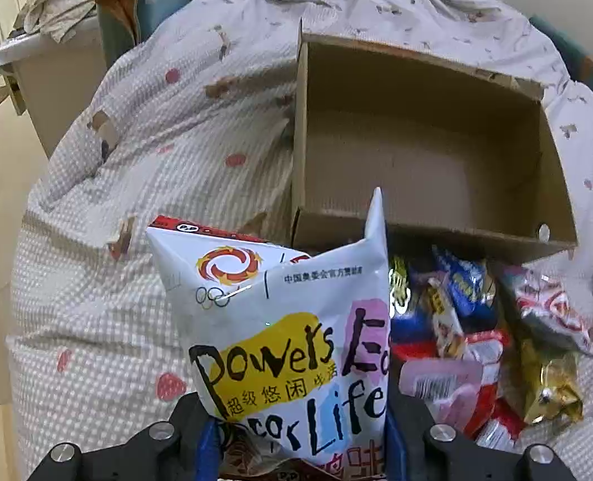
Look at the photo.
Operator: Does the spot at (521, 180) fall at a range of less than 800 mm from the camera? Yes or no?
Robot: yes
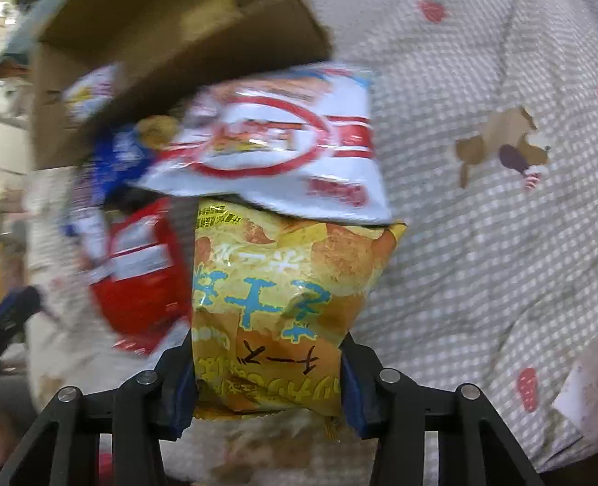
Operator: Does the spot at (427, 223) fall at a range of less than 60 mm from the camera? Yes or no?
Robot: no
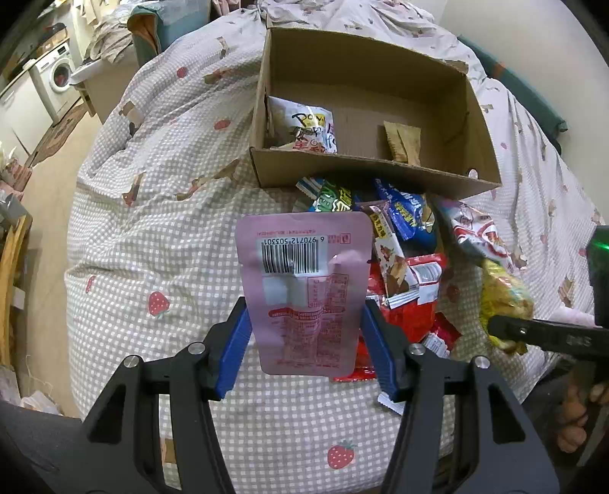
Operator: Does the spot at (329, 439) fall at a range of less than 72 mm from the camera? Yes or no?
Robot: no
